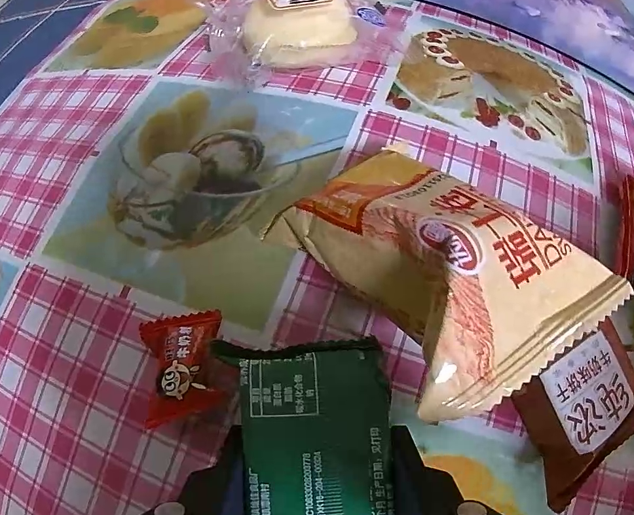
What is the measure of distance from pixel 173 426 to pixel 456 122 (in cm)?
18.3

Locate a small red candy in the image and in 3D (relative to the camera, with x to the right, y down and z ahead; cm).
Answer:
(181, 370), at (-4.1, 3.3, 11.3)

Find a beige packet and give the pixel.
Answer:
[456,290]

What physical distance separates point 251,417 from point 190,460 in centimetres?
3.8

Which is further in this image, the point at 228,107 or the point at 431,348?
the point at 228,107

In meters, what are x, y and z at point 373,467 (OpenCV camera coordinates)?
(0.015, 0.054, 0.093)

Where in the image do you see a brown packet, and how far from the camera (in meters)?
(593, 414), 0.099 meters

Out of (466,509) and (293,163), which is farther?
(293,163)

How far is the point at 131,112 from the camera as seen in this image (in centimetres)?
19.3

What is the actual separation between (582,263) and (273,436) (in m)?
0.09

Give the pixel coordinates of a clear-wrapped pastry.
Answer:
[296, 21]

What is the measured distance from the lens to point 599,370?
0.10 meters

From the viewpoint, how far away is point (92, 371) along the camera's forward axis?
0.13m

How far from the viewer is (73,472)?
0.367 feet

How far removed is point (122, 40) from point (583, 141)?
0.30 m

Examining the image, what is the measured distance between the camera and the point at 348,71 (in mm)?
202

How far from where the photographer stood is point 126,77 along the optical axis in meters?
0.21

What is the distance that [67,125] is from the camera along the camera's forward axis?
0.636 feet

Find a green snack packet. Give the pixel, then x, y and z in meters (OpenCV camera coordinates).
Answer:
(318, 462), at (0.000, 0.052, 0.094)

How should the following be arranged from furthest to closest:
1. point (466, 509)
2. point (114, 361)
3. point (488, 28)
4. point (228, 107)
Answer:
point (488, 28) → point (228, 107) → point (114, 361) → point (466, 509)

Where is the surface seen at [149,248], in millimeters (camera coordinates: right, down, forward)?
(-68, -5, 153)

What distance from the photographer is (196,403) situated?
0.366 ft
